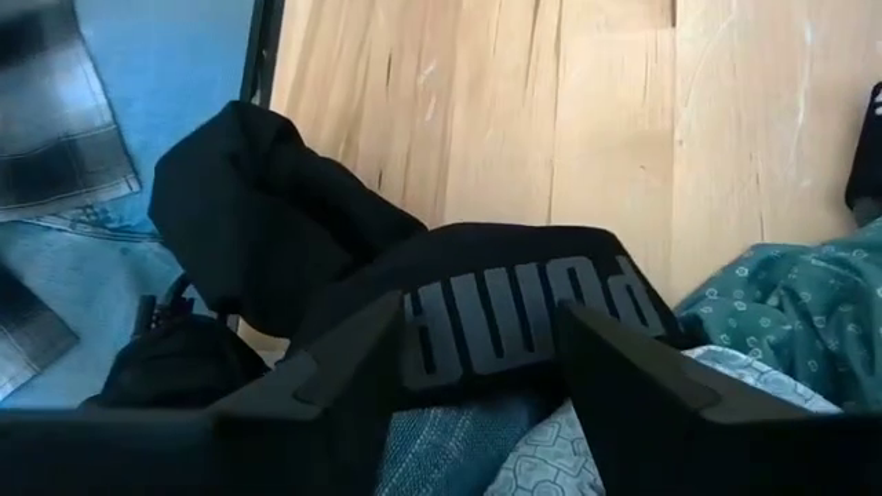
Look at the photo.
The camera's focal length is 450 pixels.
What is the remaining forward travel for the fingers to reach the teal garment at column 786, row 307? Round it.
About 3cm.
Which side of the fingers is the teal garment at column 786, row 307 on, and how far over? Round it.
Probably 10cm to the right.
